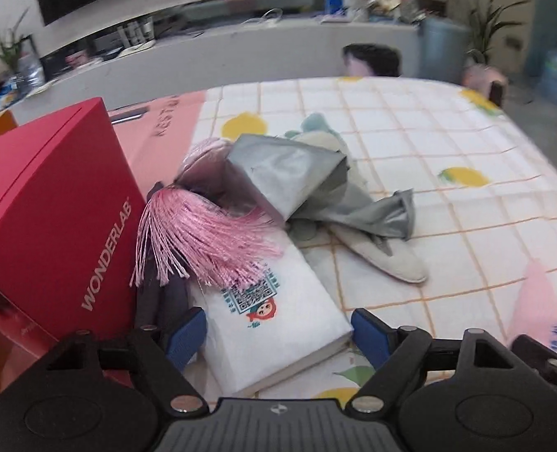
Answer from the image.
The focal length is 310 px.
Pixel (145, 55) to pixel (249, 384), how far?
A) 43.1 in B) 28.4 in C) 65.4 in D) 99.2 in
C
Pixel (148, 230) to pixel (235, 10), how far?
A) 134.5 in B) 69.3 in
B
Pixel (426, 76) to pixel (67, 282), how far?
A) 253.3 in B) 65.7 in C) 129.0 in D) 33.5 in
B
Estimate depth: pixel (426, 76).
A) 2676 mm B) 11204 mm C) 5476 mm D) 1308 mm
D
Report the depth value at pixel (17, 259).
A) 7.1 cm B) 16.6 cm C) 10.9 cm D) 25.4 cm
A
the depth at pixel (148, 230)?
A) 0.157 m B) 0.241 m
A
